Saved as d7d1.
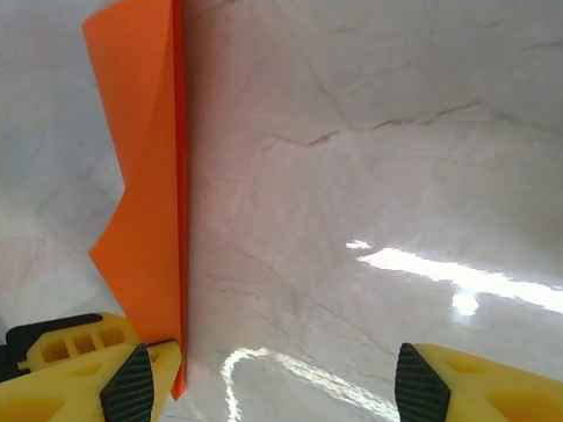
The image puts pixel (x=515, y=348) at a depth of 122 millimeters.
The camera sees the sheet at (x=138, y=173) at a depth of 170 millimeters.
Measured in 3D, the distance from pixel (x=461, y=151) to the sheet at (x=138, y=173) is 113 millimeters.
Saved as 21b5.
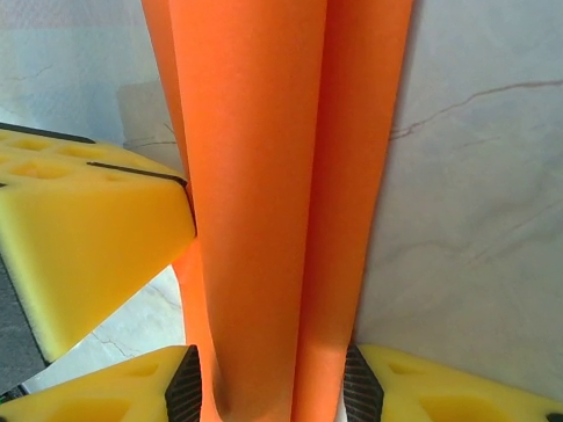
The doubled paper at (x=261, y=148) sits 67 millimeters from the camera.
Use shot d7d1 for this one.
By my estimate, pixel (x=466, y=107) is 110 millimeters from the camera.
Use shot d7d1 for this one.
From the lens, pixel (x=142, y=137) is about 171 millimeters away.
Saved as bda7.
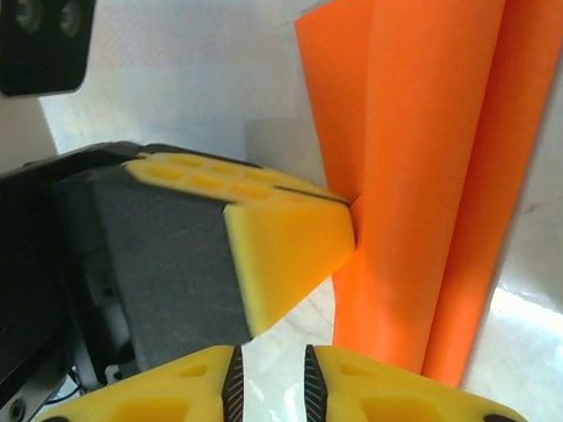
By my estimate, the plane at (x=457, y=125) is 92 millimeters from the camera.
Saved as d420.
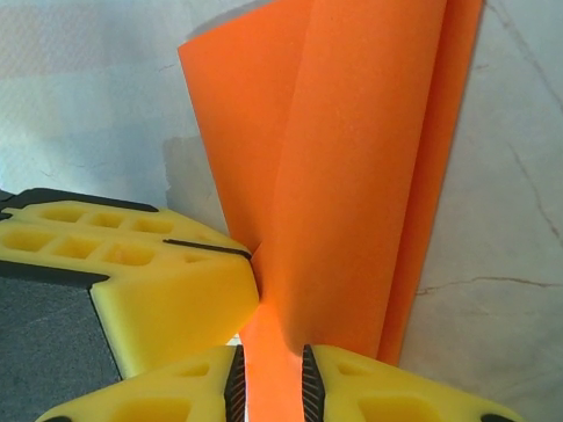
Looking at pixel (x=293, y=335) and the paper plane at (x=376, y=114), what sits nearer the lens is the paper plane at (x=376, y=114).
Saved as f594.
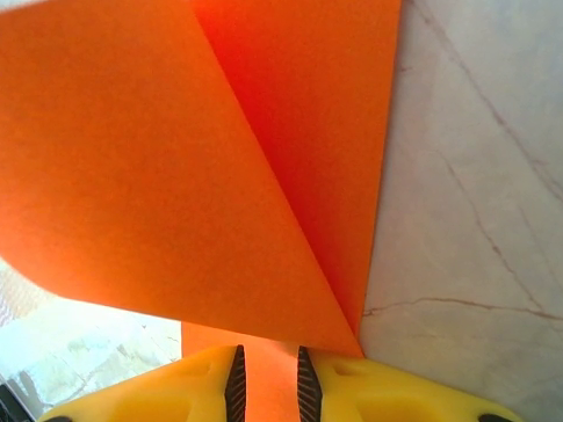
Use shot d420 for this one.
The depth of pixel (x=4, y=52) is 218 millimeters.
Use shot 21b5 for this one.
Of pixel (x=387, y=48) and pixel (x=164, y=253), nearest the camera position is pixel (x=387, y=48).
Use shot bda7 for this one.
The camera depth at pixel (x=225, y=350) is 86 millimeters.
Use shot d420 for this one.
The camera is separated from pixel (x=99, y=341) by 92 millimeters.
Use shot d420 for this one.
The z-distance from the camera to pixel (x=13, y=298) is 88 millimeters.
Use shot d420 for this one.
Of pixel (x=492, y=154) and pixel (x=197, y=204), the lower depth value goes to pixel (x=492, y=154).
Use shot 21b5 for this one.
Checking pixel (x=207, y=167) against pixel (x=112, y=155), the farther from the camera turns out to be pixel (x=112, y=155).
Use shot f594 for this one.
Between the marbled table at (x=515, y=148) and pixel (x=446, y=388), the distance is 39 millimeters.
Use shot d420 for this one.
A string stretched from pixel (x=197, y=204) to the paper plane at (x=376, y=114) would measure 73 millimeters.
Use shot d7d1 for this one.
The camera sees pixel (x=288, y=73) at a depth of 139 millimeters.
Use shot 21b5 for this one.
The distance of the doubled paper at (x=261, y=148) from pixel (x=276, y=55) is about 14 millimeters.
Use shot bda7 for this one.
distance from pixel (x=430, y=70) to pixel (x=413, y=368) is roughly 75 millimeters
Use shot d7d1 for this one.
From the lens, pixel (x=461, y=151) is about 114 millimeters away.
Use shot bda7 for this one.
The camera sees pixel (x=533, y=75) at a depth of 86 millimeters.
